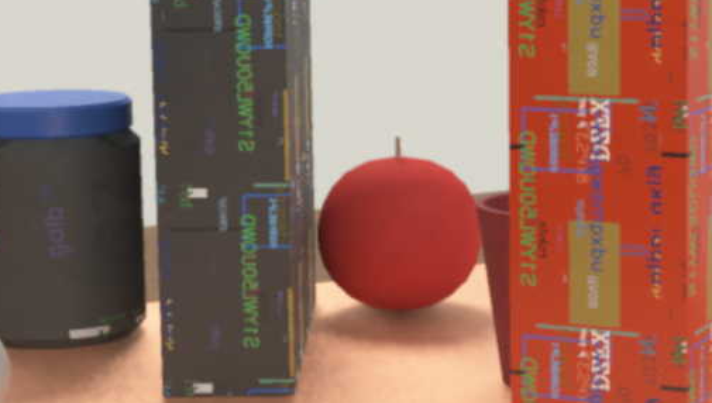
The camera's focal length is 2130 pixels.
Q1. Tell me the distance between the camera and the box at (x=626, y=185). Report lengths in meters. A rough figure will do.
A1. 0.75 metres.

Q2. Give me the direct distance from the jar at (x=54, y=217) to the box at (x=626, y=185). Report lengths in meters. A rough figure will do.
A2. 0.30 metres.

Q3. What distance separates the point at (x=327, y=206) from the point at (x=525, y=216)? Report lengths in meters. A rough figure will do.
A3. 0.25 metres.

Q4. Would you say the jar at (x=54, y=217) lies more than 2 metres from where the camera is?
A4. No.

Q5. What distance separates the point at (x=336, y=219) from the camera? Report lengths in meters. A rough figure will do.
A5. 1.01 metres.

Q6. Please give distance of the point at (x=629, y=61) from the point at (x=275, y=378). Report lengths in meters. A rough figure will do.
A6. 0.22 metres.

Q7. Depth of the point at (x=629, y=61) from the viewer? Report lengths in meters. A rough figure will do.
A7. 0.75 metres.

Q8. I'm checking: the point at (x=327, y=206) further than 2 metres from the camera?
A8. No.

